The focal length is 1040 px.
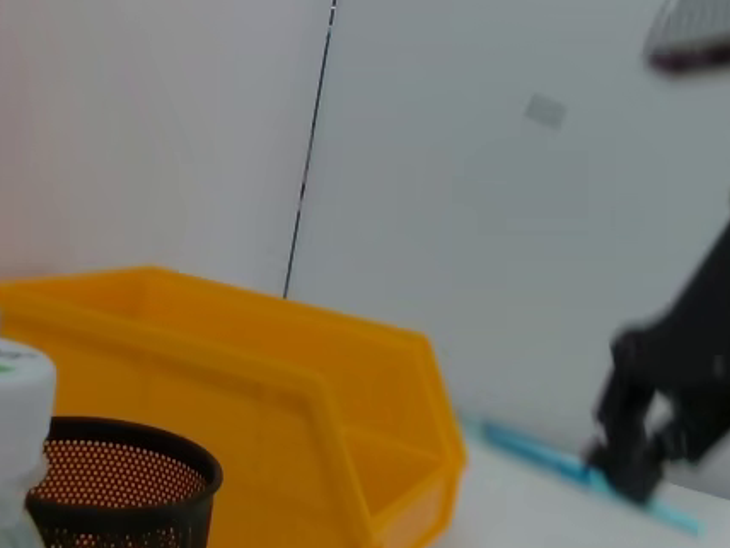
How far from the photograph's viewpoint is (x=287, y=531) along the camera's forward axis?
449mm

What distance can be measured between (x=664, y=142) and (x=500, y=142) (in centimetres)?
12.7

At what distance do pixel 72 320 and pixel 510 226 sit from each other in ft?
1.519

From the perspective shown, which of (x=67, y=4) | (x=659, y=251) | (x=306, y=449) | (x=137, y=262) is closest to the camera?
(x=306, y=449)

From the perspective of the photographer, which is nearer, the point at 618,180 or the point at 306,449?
the point at 306,449

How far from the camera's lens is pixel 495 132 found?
85.5 centimetres

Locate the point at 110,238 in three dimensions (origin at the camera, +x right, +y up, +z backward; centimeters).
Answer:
(-16.5, 2.3, -66.8)

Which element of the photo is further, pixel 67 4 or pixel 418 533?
pixel 67 4

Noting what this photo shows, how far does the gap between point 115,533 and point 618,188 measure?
0.606 meters

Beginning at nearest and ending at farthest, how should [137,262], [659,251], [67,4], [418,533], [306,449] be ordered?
[306,449], [418,533], [67,4], [137,262], [659,251]

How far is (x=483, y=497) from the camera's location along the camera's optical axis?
27.07 inches

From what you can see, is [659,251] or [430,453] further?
[659,251]

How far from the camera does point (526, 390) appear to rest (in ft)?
2.846

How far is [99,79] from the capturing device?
0.622 metres

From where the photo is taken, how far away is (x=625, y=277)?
0.832 meters

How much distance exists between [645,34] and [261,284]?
14.53 inches

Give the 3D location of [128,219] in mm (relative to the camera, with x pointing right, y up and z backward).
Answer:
(-156, 36, -682)

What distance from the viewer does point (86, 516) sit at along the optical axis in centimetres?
30.0

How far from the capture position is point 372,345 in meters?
0.561

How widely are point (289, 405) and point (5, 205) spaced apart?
0.763 feet

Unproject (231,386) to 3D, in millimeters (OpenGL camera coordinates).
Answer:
(-58, -49, -450)

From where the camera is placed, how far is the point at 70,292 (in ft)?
1.788

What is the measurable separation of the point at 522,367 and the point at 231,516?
449mm
